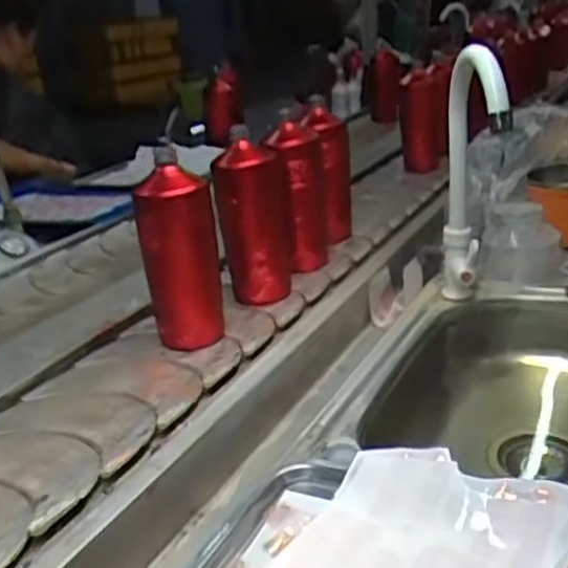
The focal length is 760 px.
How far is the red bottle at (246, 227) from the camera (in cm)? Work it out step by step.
Opposite edges: (240, 125), (267, 305)
Real size: about 22.8 cm
Size in the image = sqrt((267 - 240)^2 + (305 - 125)^2) = 182 px
Depth = focal length * real size / size in the image = 760 * 22.8 / 182 = 95.2 cm
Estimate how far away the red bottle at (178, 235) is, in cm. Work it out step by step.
Opposite edges: (164, 146), (195, 350)
Real size: about 22.7 cm
Size in the image = sqrt((195 - 164)^2 + (350 - 146)^2) = 206 px
Depth = focal length * real size / size in the image = 760 * 22.7 / 206 = 83.7 cm
